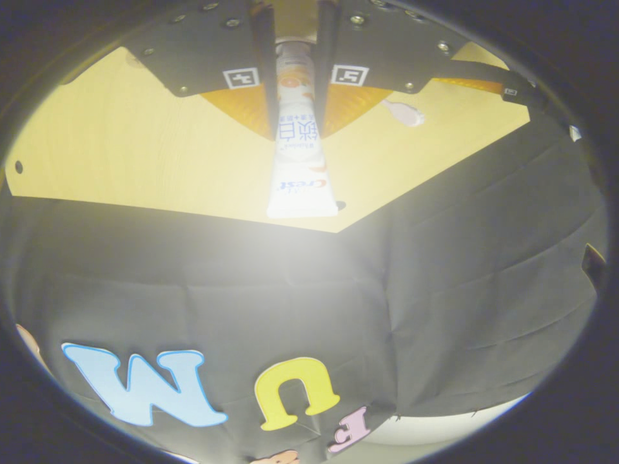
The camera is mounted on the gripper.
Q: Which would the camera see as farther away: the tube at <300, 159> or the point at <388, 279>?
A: The point at <388, 279>
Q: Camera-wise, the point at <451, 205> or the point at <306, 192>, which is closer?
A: The point at <306, 192>
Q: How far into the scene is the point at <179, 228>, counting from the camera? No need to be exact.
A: About 44cm
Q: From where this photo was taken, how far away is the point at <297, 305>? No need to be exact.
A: About 59cm
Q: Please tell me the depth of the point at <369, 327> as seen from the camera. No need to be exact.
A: About 75cm
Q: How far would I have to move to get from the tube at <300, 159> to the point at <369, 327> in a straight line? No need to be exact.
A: About 84cm
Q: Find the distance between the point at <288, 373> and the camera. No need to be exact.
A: About 48cm
